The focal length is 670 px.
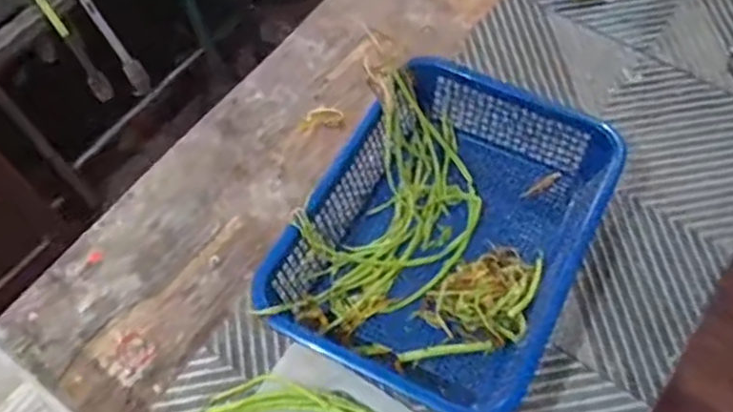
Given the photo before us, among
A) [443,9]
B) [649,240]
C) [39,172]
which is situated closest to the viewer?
[649,240]

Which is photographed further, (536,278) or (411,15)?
(411,15)

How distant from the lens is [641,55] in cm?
83.7

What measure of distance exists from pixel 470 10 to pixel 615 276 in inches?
15.28

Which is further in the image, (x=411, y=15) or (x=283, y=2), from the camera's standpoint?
(x=283, y=2)

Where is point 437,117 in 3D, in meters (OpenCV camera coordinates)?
(0.082, -0.100, 0.769)

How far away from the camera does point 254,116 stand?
0.82 meters

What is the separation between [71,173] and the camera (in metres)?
1.55

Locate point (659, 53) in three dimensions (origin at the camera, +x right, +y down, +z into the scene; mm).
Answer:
(364, -189, 828)

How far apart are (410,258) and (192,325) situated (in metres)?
0.24

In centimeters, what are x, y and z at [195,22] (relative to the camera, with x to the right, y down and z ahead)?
(-37.6, -40.5, 155.0)

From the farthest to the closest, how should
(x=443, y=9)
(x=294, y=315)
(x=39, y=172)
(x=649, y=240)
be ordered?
(x=39, y=172)
(x=443, y=9)
(x=649, y=240)
(x=294, y=315)

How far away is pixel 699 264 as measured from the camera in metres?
0.69

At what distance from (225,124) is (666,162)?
522 millimetres

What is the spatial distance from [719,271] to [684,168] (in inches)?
5.58

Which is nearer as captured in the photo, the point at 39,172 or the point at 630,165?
the point at 630,165

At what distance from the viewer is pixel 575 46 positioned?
2.780ft

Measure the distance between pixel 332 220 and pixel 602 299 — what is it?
0.29 metres

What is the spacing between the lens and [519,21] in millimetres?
870

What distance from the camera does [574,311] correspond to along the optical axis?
671 mm

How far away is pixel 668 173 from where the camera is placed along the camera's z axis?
2.526ft

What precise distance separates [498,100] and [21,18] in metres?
0.97

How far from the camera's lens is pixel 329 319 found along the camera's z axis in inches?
25.90
